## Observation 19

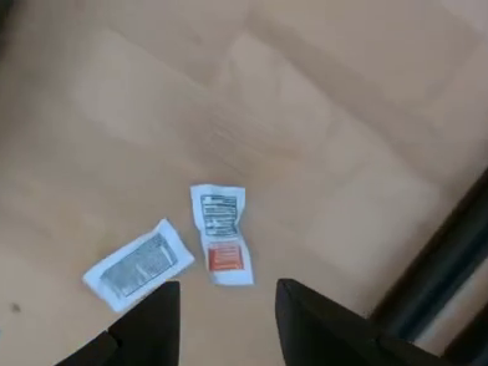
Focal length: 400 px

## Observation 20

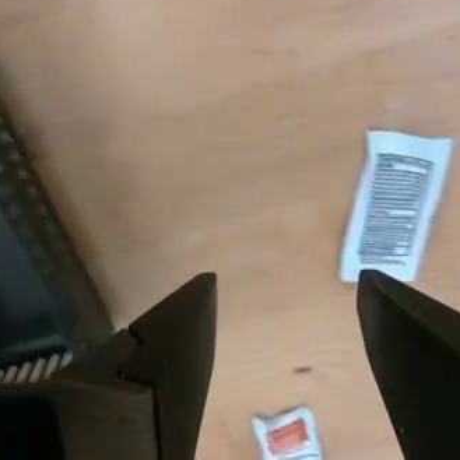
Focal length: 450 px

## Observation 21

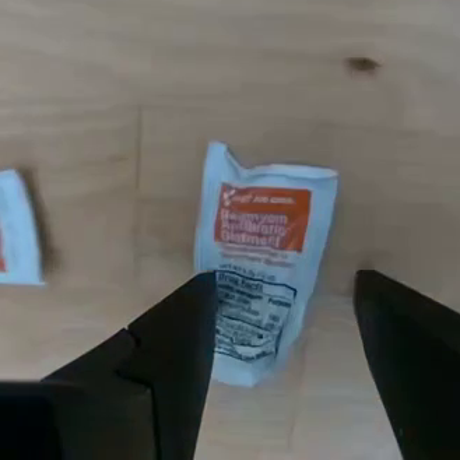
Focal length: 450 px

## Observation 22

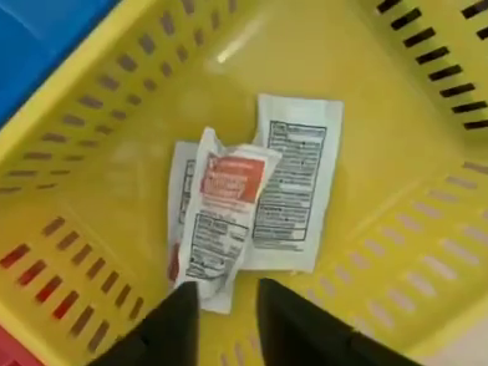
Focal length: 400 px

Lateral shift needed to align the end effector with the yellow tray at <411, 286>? 5.6 cm to the right.
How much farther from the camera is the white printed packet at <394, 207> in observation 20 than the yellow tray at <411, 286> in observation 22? 6.3 cm.
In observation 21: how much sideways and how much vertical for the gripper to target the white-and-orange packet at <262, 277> 0.6 cm to the left, 0.4 cm up.
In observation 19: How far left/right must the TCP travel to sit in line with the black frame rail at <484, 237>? 14.9 cm to the right.
